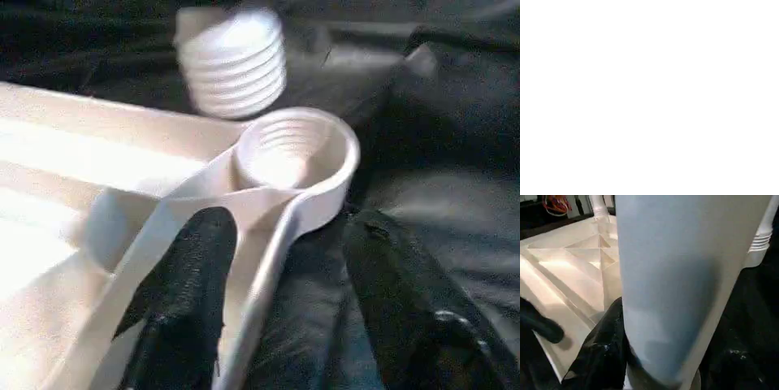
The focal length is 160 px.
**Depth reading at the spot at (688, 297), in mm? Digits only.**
49

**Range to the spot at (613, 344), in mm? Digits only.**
62

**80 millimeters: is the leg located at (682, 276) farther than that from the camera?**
No.

